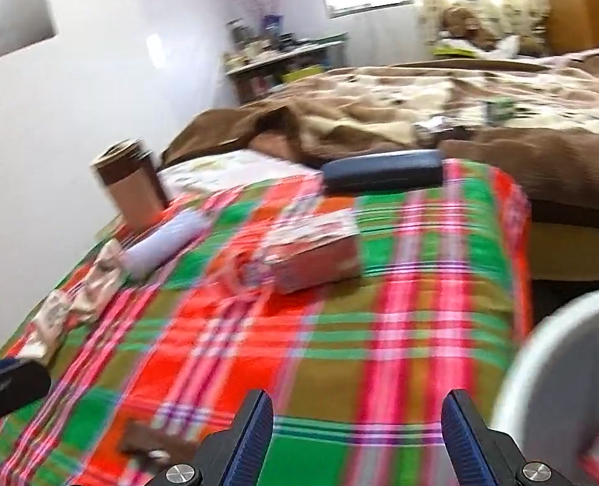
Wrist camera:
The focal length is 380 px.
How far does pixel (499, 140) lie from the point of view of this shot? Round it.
0.59 m
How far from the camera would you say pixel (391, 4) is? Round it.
2.26 m
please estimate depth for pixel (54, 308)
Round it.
0.35 m
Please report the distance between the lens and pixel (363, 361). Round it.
0.22 m
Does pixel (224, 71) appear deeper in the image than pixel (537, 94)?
yes
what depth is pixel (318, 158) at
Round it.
0.72 m
